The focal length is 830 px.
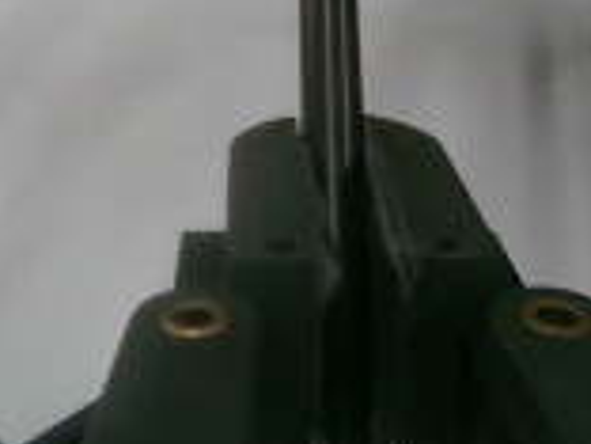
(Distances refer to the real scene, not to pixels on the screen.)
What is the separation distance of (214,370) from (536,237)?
21.2 cm

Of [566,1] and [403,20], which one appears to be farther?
[566,1]

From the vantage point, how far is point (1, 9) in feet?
1.013

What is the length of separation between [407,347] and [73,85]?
227 millimetres

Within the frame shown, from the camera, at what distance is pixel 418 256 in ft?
0.262

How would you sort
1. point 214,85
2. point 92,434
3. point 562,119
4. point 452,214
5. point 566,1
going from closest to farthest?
point 92,434 → point 452,214 → point 214,85 → point 562,119 → point 566,1

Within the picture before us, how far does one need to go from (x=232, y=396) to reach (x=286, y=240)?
0.076ft

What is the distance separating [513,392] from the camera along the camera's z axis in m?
0.068

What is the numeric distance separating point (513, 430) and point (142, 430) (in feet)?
0.096

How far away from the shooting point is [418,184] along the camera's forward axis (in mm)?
94

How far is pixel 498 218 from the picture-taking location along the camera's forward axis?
0.266 metres

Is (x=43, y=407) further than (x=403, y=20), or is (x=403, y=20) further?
(x=403, y=20)

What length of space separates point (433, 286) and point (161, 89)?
0.224 metres

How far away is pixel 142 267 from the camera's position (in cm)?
22.6

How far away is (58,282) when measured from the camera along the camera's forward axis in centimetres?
21.7

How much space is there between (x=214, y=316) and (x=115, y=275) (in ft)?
0.510

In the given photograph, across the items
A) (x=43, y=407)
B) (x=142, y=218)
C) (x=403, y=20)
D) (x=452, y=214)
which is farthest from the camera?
(x=403, y=20)

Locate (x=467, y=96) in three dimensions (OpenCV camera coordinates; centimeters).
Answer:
(6.6, -4.8, 31.6)

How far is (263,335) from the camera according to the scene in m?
0.079

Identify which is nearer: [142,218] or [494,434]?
[494,434]

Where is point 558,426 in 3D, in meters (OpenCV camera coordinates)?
(0.018, 0.014, 0.060)

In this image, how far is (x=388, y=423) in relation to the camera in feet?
0.288

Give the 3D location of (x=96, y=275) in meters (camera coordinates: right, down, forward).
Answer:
(-0.054, 0.014, 0.221)
